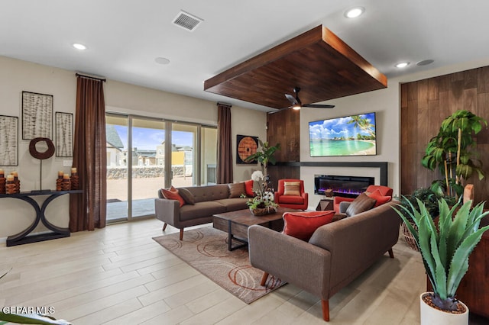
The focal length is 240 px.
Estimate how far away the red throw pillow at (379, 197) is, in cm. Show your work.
Endpoints: (374, 205), (391, 197)
Real span: about 25.4 cm
Span in pixels = sqrt((391 - 374)^2 + (205 - 197)^2) = 19 px
Depth = focal length * real span / span in pixels = 240 * 25.4 / 19 = 320.8 cm
